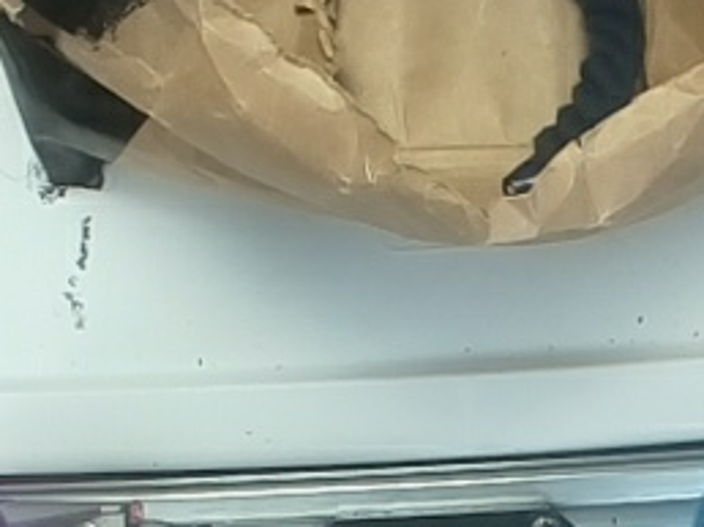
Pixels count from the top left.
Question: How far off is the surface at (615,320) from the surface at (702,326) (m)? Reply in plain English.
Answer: The vector from the surface at (702,326) to the surface at (615,320) has a length of 0.028 m.

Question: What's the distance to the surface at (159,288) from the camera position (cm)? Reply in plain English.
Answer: The distance from the camera to the surface at (159,288) is 29.0 cm.

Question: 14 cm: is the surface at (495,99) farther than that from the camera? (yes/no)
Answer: Yes

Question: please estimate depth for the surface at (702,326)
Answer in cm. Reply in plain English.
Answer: Along the camera's viewing axis, the surface at (702,326) is 28.9 cm out.

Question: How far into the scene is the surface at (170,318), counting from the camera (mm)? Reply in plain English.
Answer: Relative to the camera, the surface at (170,318) sits at a depth of 289 mm.

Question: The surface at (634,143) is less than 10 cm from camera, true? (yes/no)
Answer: No

